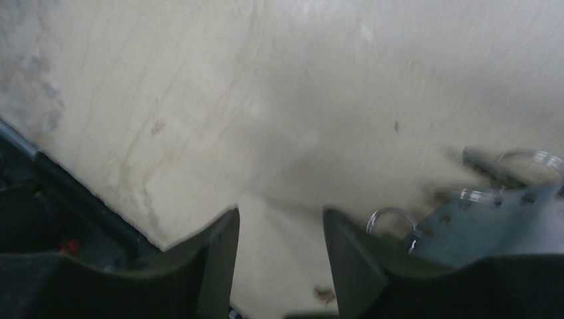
I need to know if point (541, 191) is closer than 4.8 centimeters to the camera. Answer yes or no. No.
Which is farther from the spot the photo was taken from, point (311, 184) or point (340, 286)? Answer in a sentence. Point (311, 184) is more distant.
So how far away from us is point (163, 88) in this picture? (Unit: cm) Answer in a sentence. That's 17.4 centimeters.
Would you say point (443, 13) lies more than 4.5 centimeters from where the camera is? Answer yes or no. Yes.
